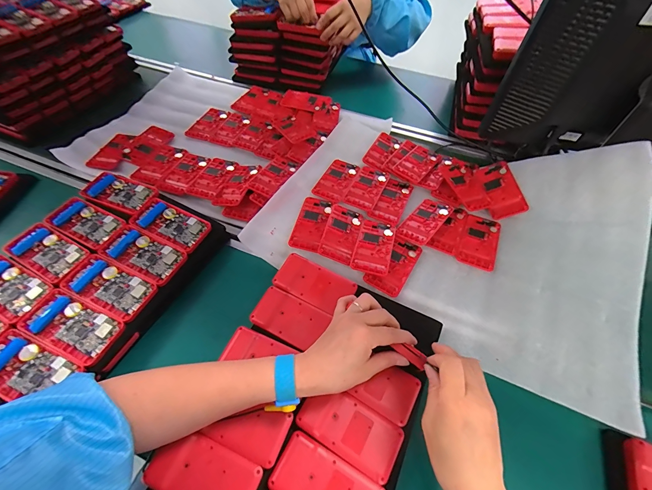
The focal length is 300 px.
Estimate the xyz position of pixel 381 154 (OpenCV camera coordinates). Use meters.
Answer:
(0.122, -0.200, 0.659)

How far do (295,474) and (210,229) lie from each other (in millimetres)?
356

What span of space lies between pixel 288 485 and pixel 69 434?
0.705 feet

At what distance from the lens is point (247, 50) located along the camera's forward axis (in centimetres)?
73.3

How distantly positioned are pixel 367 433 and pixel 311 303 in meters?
0.18

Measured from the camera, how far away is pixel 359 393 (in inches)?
14.85

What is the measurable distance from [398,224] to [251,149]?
1.166 feet

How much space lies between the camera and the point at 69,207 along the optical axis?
485 mm

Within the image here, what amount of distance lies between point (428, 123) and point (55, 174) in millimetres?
1017

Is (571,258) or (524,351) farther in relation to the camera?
(571,258)

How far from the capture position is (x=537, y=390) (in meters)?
0.38

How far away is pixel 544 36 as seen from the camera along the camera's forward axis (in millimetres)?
425

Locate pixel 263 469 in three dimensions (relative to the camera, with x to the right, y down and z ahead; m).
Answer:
(-0.070, 0.250, 0.333)

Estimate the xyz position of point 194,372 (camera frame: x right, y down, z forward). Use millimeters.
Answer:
(-138, 134, 314)

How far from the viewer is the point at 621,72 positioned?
412mm

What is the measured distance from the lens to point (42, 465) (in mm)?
218

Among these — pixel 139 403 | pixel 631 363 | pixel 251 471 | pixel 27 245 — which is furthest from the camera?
pixel 27 245

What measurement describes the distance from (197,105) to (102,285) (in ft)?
1.79

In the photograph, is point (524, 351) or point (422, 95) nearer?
point (524, 351)

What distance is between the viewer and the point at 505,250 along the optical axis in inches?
20.81

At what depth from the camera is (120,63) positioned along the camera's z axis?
729 millimetres

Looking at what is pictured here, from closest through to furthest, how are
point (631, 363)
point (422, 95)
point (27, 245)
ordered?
point (631, 363), point (27, 245), point (422, 95)

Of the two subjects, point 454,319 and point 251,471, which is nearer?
point 251,471
